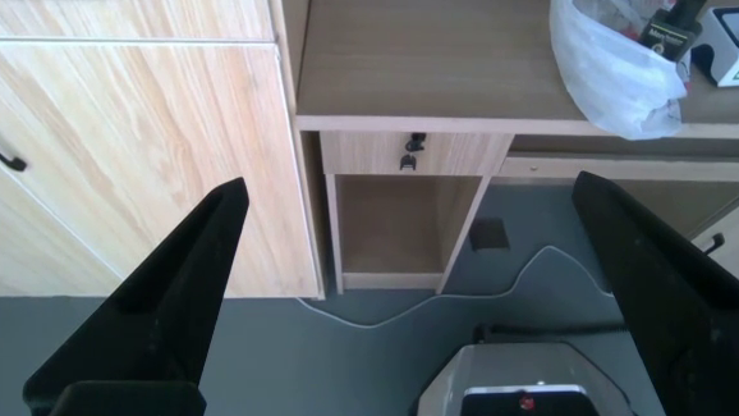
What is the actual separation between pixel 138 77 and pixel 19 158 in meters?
0.307

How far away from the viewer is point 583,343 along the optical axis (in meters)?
1.185

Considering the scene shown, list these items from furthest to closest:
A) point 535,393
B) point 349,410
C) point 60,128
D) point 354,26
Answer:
1. point 349,410
2. point 535,393
3. point 354,26
4. point 60,128

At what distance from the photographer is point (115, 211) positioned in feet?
2.576

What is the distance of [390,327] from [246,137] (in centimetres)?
80.8

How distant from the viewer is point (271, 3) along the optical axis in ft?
1.462

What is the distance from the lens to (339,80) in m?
0.617

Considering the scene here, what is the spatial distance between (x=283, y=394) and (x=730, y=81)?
1.179m

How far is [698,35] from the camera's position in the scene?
56.4 cm

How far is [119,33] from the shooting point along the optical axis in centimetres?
46.5

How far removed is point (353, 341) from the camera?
121.4cm

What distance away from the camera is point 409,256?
1.183 m

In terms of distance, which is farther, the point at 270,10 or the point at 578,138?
the point at 578,138

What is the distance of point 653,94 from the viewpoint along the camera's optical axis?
54.0 centimetres

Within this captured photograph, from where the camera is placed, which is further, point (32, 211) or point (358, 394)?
point (358, 394)

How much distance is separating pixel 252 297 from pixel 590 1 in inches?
40.89

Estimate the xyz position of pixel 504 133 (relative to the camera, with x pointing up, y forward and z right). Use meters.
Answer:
(0.115, 0.640, 0.208)

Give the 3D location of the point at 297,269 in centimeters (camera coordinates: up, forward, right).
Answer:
(-15.2, 102.5, -17.9)

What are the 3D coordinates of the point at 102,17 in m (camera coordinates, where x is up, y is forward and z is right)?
(0.209, 0.446, -0.292)

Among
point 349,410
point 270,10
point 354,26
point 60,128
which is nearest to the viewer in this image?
point 270,10

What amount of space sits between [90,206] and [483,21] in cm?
79.0

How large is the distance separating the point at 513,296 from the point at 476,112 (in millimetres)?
835

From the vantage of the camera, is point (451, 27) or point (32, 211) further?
point (32, 211)
